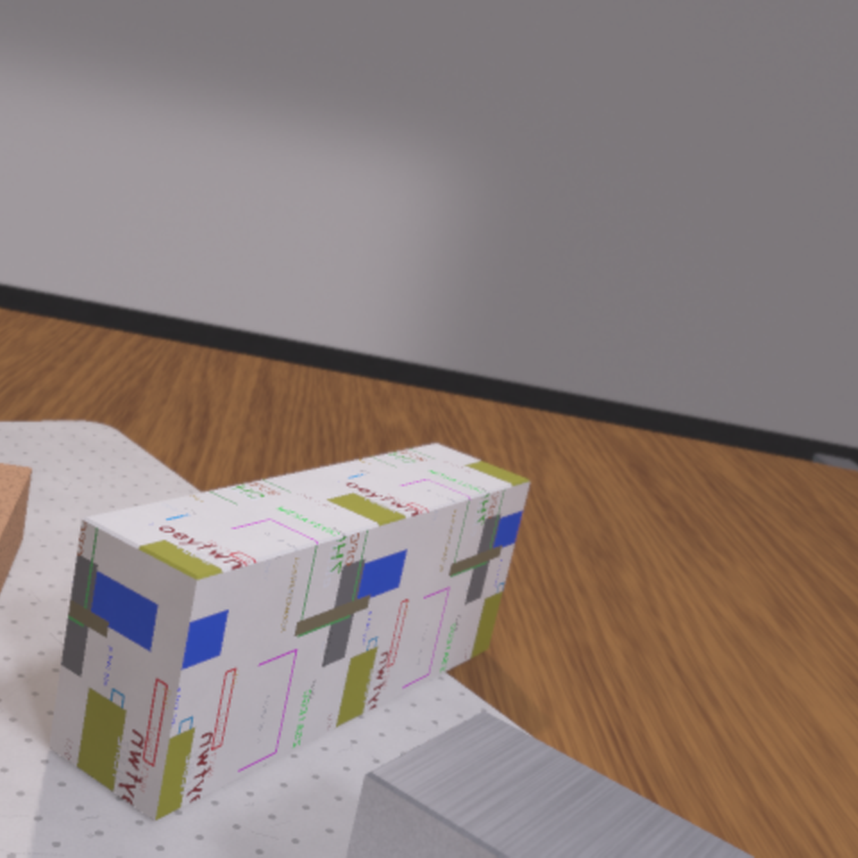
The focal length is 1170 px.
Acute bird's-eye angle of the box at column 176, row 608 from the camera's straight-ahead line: 30 deg
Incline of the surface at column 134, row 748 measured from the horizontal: 90 deg
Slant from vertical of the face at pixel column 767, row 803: 90 deg
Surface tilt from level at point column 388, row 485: 0 deg
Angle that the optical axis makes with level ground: 15 deg
